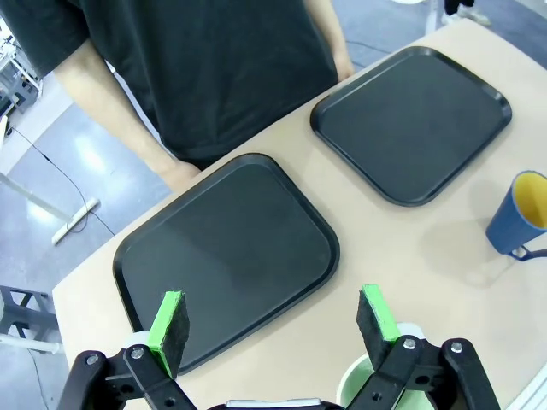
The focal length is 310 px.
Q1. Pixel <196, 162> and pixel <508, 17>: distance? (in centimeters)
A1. It's about 283.6 centimeters.

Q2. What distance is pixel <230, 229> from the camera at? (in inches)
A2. About 18.9 inches from the camera.

